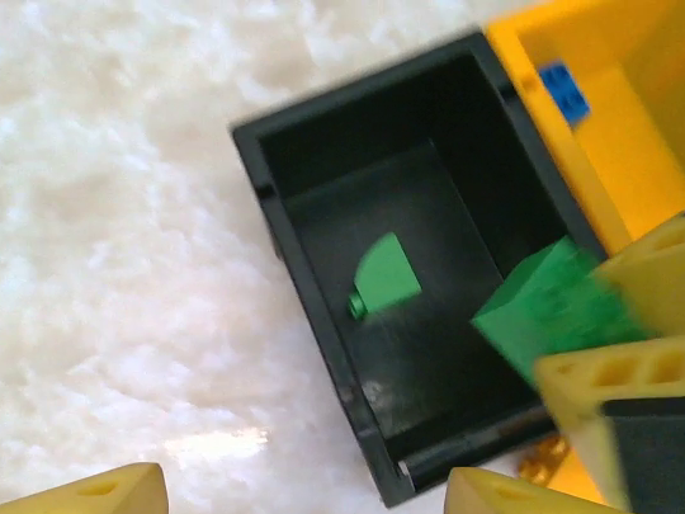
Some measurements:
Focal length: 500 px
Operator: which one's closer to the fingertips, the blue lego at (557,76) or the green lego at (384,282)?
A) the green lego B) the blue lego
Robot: A)
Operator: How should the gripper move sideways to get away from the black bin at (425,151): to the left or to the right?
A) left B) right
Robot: A)
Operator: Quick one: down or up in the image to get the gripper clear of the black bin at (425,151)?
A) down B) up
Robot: A)
